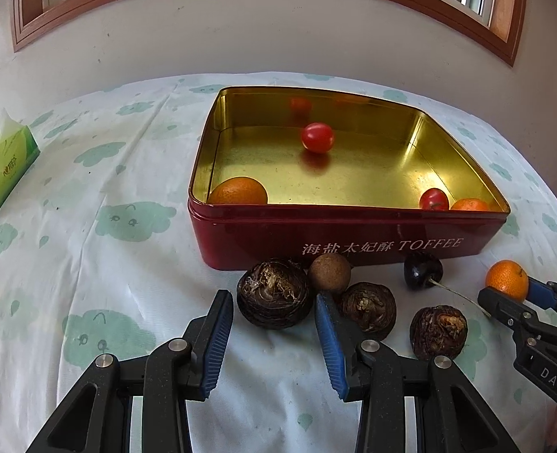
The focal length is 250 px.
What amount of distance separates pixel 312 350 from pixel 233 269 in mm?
66

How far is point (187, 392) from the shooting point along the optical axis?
0.061m

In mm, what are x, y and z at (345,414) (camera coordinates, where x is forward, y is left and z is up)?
(96, -34, -92)

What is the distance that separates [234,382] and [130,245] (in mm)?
112

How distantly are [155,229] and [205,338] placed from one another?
0.108 meters

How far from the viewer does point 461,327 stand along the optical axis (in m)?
0.101

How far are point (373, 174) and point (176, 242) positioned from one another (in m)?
0.182

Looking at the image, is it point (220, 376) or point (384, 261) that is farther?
point (384, 261)

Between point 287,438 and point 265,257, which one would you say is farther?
point 265,257

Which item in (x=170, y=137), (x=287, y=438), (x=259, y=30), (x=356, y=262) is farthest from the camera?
(x=259, y=30)

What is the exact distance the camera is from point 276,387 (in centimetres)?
10.5

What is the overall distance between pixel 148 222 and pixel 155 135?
138 millimetres

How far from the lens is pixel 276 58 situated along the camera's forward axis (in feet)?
1.628

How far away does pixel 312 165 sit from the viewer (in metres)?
0.223

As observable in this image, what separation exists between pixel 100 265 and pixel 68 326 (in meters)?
0.049

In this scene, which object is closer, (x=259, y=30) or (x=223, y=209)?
(x=223, y=209)

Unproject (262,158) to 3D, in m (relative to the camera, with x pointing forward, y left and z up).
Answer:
(0.224, 0.015, 0.062)

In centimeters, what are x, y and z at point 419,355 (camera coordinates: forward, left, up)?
(10.9, -7.8, -7.0)

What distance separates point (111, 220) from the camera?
0.533 ft

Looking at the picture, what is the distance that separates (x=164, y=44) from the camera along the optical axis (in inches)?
17.04

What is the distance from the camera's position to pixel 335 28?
441 mm

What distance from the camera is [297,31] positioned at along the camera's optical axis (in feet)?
1.470

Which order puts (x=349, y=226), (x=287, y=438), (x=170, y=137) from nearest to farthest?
(x=287, y=438)
(x=349, y=226)
(x=170, y=137)
